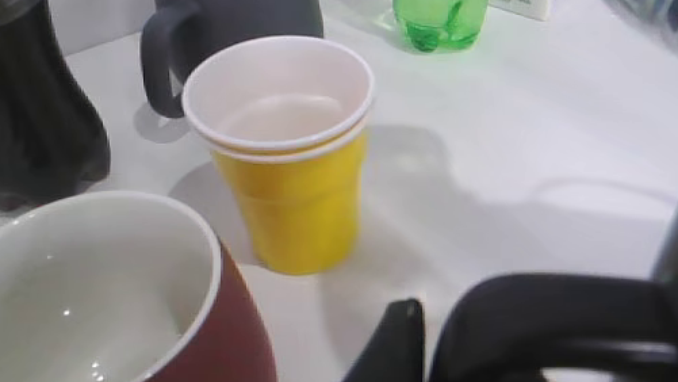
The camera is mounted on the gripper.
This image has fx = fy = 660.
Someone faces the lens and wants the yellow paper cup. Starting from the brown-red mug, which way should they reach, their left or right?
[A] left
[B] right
A
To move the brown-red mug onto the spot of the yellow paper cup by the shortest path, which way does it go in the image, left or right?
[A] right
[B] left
A
